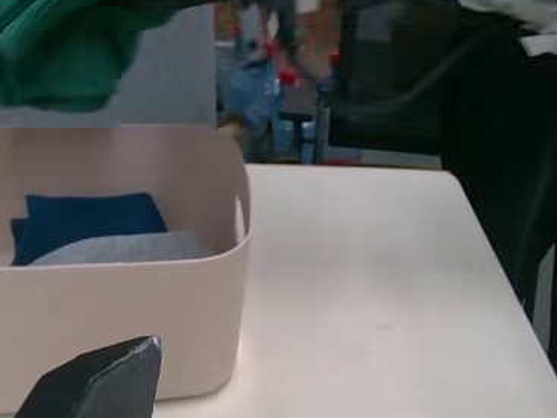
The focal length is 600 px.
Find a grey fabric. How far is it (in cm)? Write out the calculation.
Position in the image: (169, 245)
Opposite edges: (42, 255), (201, 244)
Apparent span = √((201 - 42)² + (255 - 244)²) = 159 px
Physical span ≈ 10.4 cm
Depth = focal length × physical span / apparent span = 600 × 10.4 / 159 = 39.2 cm
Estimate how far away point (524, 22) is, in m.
0.37
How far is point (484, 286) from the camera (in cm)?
44.7
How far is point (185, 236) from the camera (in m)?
0.42
